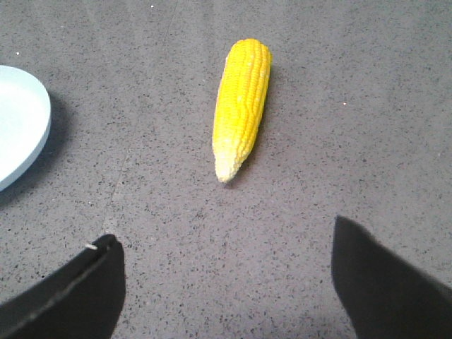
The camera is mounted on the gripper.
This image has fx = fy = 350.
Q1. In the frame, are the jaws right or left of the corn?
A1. left

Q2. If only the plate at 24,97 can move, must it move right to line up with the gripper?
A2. yes

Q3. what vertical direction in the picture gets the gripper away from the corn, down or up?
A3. down

